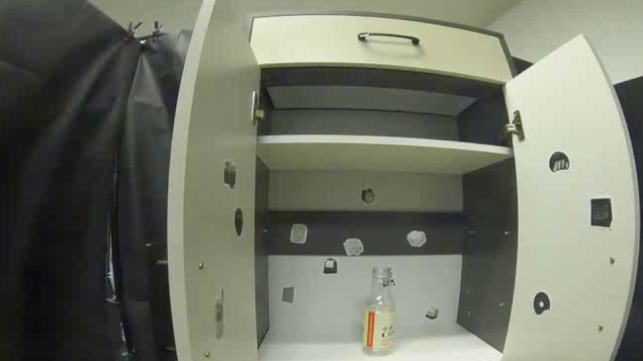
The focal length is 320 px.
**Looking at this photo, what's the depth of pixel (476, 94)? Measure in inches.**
around 23.6 in

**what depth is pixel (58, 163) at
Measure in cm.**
around 56.3 cm

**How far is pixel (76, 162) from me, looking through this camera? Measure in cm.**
around 61.9 cm

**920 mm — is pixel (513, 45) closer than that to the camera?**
no

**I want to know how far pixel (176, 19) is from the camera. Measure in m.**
around 0.899 m

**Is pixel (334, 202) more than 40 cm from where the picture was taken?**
yes

